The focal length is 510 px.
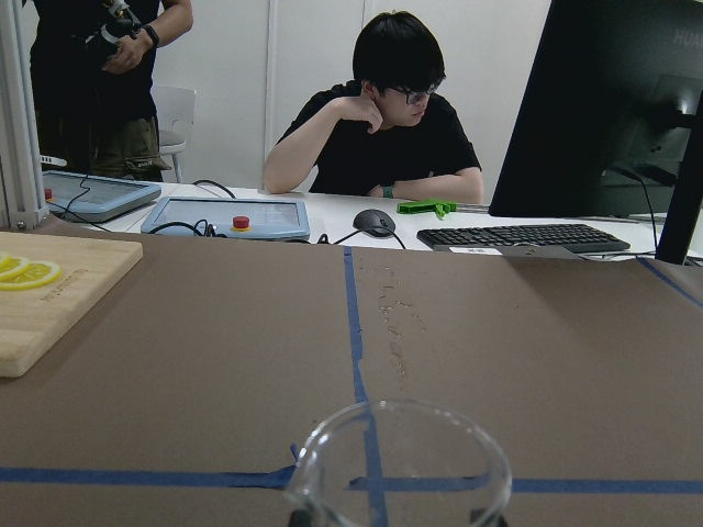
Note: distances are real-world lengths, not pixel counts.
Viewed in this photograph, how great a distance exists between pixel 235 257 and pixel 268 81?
1977 mm

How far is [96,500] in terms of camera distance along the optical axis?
26.4 centimetres

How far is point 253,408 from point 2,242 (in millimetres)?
368

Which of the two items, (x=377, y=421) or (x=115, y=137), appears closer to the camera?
(x=377, y=421)

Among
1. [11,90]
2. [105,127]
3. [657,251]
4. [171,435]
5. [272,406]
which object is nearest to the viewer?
[171,435]

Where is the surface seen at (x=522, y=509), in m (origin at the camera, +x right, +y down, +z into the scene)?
(0.094, 0.138, 0.282)

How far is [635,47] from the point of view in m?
0.662

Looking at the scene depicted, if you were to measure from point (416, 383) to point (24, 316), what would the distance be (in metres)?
0.308

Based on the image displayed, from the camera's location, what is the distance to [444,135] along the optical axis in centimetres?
134.1

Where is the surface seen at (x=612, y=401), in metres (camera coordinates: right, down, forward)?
(0.198, 0.107, 0.387)

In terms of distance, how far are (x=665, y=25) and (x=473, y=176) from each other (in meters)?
0.666

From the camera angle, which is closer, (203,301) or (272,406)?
(272,406)

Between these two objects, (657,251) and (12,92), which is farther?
(657,251)

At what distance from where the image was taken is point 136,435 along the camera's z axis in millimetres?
311

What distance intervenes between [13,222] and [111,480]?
44.0 cm

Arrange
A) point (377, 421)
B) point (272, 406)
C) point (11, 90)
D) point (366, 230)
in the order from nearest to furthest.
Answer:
point (377, 421), point (272, 406), point (11, 90), point (366, 230)

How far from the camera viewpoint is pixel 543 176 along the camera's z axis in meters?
0.710

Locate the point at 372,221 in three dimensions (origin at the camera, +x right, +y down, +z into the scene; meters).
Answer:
(0.041, -0.084, 1.045)

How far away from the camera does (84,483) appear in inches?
10.75

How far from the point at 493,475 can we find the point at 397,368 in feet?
0.609

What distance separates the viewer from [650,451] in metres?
0.336

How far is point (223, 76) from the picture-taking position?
2.345m

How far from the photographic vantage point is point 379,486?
0.744 feet
